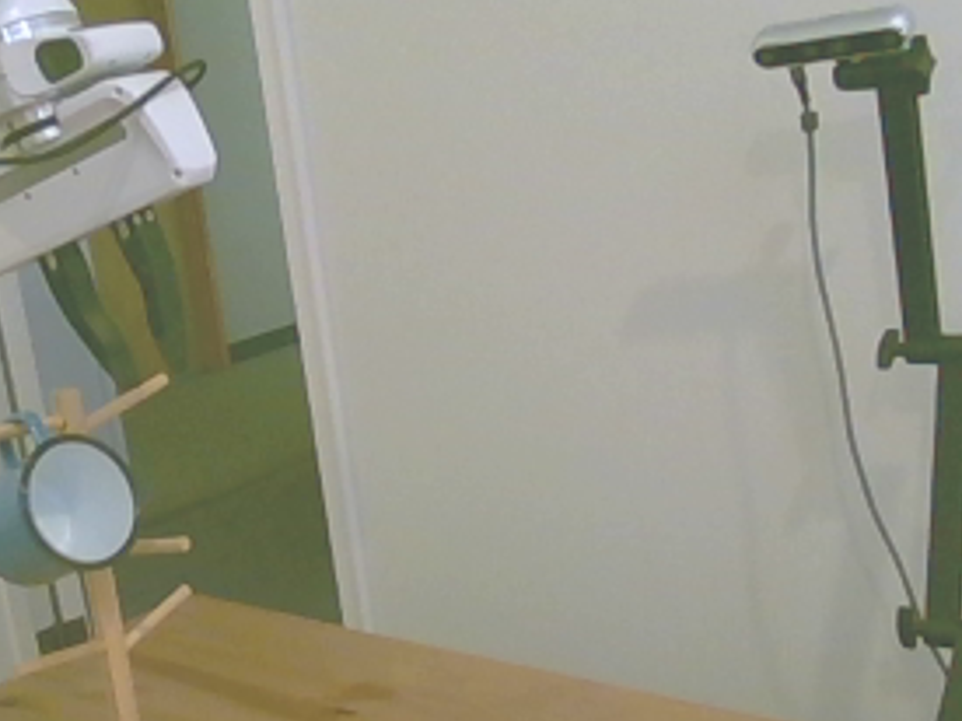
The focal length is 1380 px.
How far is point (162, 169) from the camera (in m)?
0.796
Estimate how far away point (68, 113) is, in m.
0.807
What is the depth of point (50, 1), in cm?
81.1
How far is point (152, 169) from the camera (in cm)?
80.0
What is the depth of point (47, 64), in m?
0.791
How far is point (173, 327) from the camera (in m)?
0.855
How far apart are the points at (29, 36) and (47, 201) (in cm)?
9.9
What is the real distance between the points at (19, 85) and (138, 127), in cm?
7.4
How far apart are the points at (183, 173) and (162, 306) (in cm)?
9.2
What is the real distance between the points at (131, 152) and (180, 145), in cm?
3.6
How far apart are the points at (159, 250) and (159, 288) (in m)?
0.024
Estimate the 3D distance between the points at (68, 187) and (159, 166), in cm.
7.3
